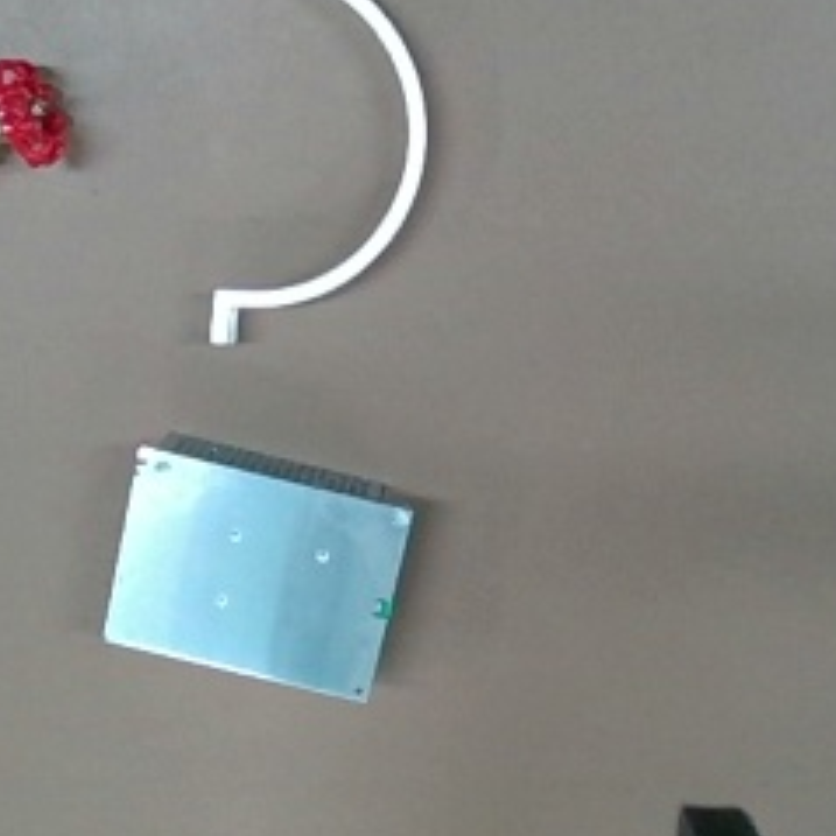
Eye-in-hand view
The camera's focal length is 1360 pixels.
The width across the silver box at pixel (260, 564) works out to 5.2 inches.
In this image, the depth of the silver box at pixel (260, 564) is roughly 25.0 inches.
